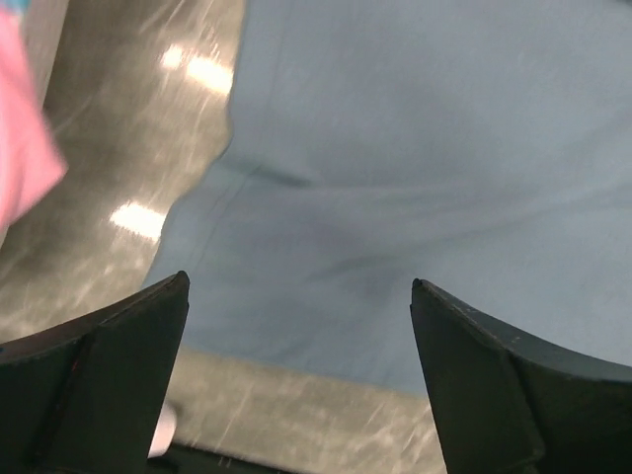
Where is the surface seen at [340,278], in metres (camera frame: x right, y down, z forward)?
(0.018, 0.028, 0.274)

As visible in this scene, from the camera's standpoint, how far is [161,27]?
22.1 centimetres

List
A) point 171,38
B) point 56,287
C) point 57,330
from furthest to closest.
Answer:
point 56,287
point 171,38
point 57,330

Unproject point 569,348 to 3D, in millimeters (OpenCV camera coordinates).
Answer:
(215, 92, 322)

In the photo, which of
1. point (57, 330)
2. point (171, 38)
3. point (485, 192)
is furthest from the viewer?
point (485, 192)

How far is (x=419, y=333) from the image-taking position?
0.137 meters

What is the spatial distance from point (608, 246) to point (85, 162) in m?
0.386

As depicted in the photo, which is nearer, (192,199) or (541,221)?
(192,199)

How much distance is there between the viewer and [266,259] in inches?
10.33

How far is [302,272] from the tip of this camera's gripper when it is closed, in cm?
11.9

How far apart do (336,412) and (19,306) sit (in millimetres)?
231

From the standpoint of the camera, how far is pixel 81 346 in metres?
0.082

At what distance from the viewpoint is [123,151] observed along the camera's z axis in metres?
0.233

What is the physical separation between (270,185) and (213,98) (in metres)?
0.063

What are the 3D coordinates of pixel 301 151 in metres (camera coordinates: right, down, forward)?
(-0.008, -0.057, 0.250)

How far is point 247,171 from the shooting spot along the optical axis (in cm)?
24.8

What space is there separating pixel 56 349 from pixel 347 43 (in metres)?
0.229

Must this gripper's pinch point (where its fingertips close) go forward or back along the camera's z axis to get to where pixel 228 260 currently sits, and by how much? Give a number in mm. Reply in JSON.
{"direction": "forward", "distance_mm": 109}

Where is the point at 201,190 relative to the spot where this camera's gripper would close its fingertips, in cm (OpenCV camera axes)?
(-6.6, -4.9, 9.7)

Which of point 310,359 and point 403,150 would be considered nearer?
point 403,150

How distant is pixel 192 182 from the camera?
0.244 m

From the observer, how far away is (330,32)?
0.778ft

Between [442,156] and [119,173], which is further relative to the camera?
[442,156]

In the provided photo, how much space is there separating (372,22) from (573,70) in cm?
15.0

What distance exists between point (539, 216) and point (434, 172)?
0.095 m

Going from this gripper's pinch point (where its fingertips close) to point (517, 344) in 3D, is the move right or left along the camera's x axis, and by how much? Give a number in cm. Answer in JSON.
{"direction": "right", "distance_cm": 5.0}

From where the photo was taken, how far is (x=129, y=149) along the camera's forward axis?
0.233 m
